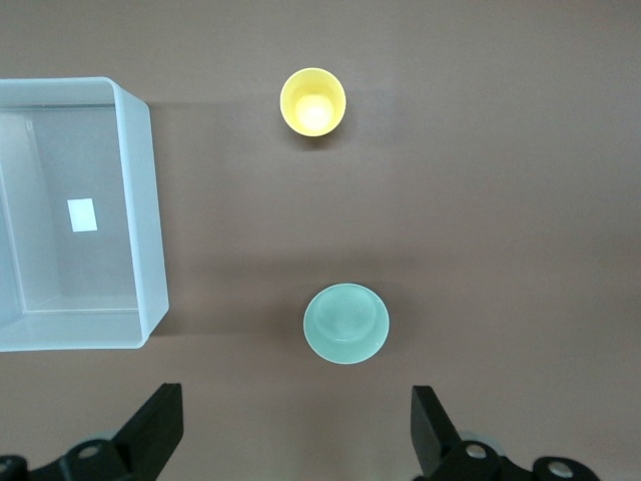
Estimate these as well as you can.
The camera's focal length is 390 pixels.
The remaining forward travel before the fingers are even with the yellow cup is 37.9 cm.
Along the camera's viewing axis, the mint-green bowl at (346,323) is 59.3 cm out.
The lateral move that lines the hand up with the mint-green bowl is 4.4 cm right.
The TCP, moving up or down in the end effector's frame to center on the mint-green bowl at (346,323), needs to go 9.5 cm down.
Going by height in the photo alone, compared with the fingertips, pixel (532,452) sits lower.
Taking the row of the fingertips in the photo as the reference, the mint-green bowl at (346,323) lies above it.
